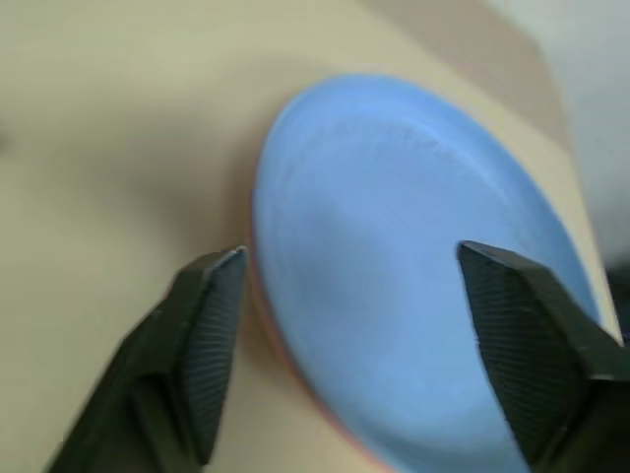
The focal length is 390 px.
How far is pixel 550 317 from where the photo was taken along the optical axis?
0.065 m

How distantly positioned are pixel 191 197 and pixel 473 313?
0.121 m

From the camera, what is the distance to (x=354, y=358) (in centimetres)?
15.9

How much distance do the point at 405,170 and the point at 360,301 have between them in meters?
0.095

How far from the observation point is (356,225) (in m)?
0.198

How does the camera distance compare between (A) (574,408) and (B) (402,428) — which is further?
(B) (402,428)

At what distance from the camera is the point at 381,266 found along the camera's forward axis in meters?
0.194

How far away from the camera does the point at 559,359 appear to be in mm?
63

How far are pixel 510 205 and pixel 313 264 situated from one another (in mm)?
170

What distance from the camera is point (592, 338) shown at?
0.063 meters

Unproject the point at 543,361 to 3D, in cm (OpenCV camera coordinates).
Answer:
(4.0, 2.1, 6.6)

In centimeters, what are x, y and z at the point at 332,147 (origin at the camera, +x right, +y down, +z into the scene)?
(1.1, -4.7, 20.4)

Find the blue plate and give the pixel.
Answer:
[414,295]

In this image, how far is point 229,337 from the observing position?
84mm

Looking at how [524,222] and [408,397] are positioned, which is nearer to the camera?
[408,397]

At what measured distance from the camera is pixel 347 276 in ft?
0.587

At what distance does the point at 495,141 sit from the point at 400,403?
199mm
